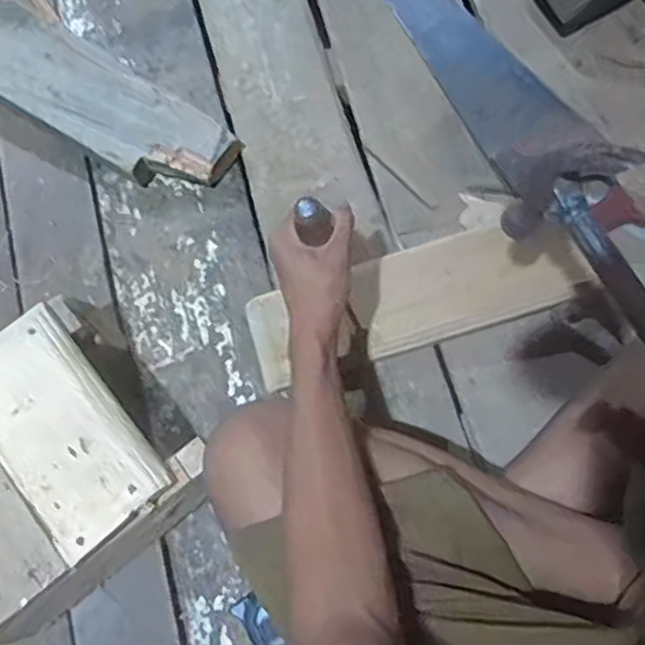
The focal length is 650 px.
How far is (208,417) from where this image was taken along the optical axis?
70.8cm

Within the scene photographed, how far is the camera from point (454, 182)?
0.752 m

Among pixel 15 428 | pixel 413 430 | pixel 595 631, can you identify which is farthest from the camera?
pixel 413 430

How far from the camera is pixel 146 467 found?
0.569 m

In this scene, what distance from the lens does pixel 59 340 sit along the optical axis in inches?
23.95

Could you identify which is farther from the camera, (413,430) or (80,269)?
(80,269)

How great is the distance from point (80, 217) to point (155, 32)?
0.867 feet

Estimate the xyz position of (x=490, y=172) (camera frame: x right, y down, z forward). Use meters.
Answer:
(0.196, -0.174, 0.741)

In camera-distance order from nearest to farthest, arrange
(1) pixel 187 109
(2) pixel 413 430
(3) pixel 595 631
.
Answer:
1. (3) pixel 595 631
2. (2) pixel 413 430
3. (1) pixel 187 109

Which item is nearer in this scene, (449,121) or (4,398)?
(4,398)

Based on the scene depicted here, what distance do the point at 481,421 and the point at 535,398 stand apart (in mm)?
63

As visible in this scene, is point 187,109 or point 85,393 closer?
point 85,393

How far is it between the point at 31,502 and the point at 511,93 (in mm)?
662

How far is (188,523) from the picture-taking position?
683mm

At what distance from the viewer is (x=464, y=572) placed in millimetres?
497

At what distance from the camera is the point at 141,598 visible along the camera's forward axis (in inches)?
25.83

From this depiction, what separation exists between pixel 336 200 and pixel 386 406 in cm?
25.4

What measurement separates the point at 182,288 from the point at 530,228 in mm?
420

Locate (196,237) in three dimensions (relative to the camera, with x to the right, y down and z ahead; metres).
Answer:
(-0.148, -0.101, 0.767)

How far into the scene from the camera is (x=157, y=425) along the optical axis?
706 mm

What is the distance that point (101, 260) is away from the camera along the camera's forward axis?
29.99 inches

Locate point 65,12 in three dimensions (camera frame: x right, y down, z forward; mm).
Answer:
(-338, -409, 858)

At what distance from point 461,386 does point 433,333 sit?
0.065 meters
